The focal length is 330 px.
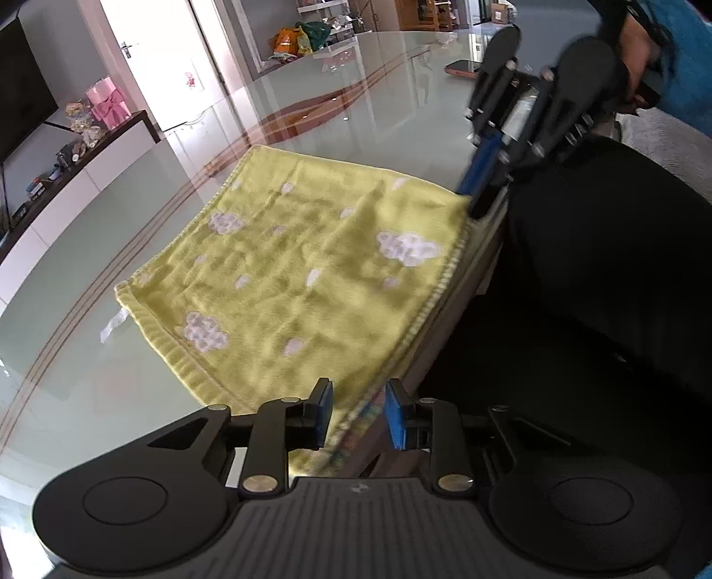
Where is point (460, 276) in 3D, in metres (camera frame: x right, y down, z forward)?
(0.065, -0.022, 0.204)

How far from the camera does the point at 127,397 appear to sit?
0.198m

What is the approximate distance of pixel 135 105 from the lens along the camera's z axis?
1222mm

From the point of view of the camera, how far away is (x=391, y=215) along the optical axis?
0.231 m

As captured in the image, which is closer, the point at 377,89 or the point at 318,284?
the point at 318,284

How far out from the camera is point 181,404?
0.188 metres

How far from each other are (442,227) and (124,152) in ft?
5.333

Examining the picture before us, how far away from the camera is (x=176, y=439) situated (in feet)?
0.249

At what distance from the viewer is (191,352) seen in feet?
0.669

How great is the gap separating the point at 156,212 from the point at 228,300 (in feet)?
0.732

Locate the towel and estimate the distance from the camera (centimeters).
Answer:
(307,263), 22.3 centimeters

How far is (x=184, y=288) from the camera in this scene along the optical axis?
24.1 centimetres

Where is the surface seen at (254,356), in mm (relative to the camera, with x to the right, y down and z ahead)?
(-63, 27, 193)

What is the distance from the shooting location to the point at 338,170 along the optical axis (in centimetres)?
26.5

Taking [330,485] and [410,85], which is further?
[410,85]

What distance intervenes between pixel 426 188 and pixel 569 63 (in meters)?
0.138

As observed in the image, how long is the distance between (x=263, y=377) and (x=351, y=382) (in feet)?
0.174

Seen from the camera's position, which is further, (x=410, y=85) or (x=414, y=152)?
(x=410, y=85)
